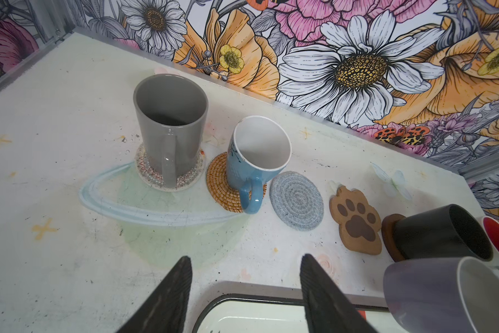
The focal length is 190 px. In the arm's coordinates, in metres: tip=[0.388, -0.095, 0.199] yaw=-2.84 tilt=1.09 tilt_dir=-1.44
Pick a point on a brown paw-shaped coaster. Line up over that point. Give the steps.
Brown paw-shaped coaster: at (356, 216)
Where the gripper would land: (200, 286)
Gap right in the picture ~ 0.290 m
Gap up in the picture ~ 0.109 m
Picture right, in the arm's axes = (cos(yaw), sin(yaw)) = (cos(-2.84), sin(-2.84)) = (-0.955, -0.297)
Picture up, in the arm's axes = (-sin(yaw), cos(yaw)) = (0.297, -0.955)
Move = gap right * picture right + gap up * picture up = 0.290 * (-0.955, -0.297) + 0.109 * (0.297, -0.955) = (-0.245, -0.190) m
Goal = tip + move = (0.388, -0.095) + (-0.245, -0.190) = (0.143, -0.285) m
Length of the move = sqrt((-0.245)**2 + (-0.190)**2) = 0.310 m
Already lined up (within 0.02 m)? 0.310 >= 0.02, so no
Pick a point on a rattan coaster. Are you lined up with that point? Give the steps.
Rattan coaster: at (225, 194)
Where the gripper would land: (200, 286)
Gap right in the picture ~ 0.024 m
Gap up in the picture ~ 0.118 m
Picture right, in the arm's axes = (cos(yaw), sin(yaw)) = (cos(-2.84), sin(-2.84)) = (-0.955, -0.297)
Picture up, in the arm's axes = (-sin(yaw), cos(yaw)) = (0.297, -0.955)
Move = gap right * picture right + gap up * picture up = 0.024 * (-0.955, -0.297) + 0.118 * (0.297, -0.955) = (0.012, -0.120) m
Goal = tip + move = (0.388, -0.095) + (0.012, -0.120) = (0.400, -0.215) m
Length of the move = sqrt(0.012**2 + (-0.120)**2) = 0.121 m
Lined up (within 0.02 m)? 0.121 >= 0.02, so no
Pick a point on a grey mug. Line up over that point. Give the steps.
Grey mug: at (170, 98)
Where the gripper would land: (200, 286)
Gap right in the picture ~ -0.076 m
Gap up in the picture ~ 0.192 m
Picture right, in the arm's axes = (cos(yaw), sin(yaw)) = (cos(-2.84), sin(-2.84)) = (-0.955, -0.297)
Picture up, in the arm's axes = (-sin(yaw), cos(yaw)) = (0.297, -0.955)
Move = gap right * picture right + gap up * picture up = -0.076 * (-0.955, -0.297) + 0.192 * (0.297, -0.955) = (0.130, -0.161) m
Goal = tip + move = (0.388, -0.095) + (0.130, -0.161) = (0.518, -0.256) m
Length of the move = sqrt(0.130**2 + (-0.161)**2) = 0.207 m
Already lined up (within 0.02 m)? 0.207 >= 0.02, so no
